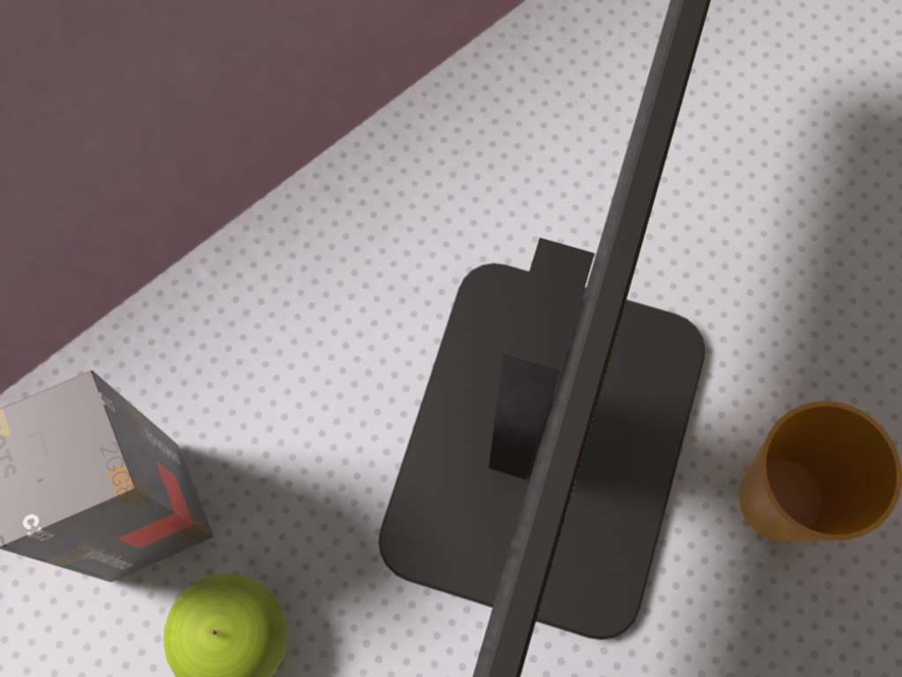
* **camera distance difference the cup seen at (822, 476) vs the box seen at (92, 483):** 17.5 cm.
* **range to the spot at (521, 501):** 74.8 cm.
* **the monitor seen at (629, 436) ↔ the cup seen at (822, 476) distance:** 12.4 cm.
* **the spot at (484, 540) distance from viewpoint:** 74.1 cm.
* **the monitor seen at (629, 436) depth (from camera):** 75.9 cm.
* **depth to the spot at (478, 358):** 77.5 cm.
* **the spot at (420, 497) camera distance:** 74.9 cm.
